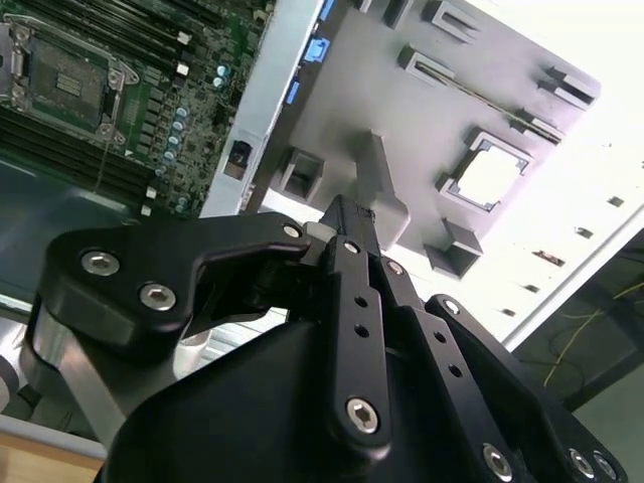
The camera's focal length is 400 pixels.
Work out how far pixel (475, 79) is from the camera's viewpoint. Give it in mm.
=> 321 millimeters.
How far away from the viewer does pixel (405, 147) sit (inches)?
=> 13.9 inches.
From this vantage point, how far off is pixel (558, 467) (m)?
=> 0.075 meters.
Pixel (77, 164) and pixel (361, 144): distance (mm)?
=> 257 millimeters.
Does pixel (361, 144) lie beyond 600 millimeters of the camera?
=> No.
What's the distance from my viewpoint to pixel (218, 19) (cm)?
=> 29.2 centimeters.
